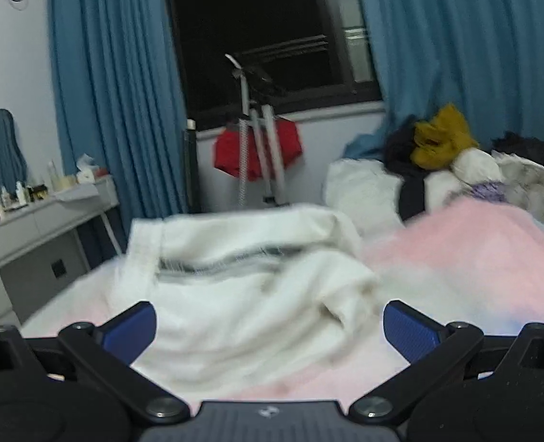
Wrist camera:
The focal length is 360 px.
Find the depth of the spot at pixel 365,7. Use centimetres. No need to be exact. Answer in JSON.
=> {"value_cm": 117}
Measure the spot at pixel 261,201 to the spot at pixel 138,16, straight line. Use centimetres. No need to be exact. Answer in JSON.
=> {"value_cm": 116}
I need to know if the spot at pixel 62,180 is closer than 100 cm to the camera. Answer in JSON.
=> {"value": false}
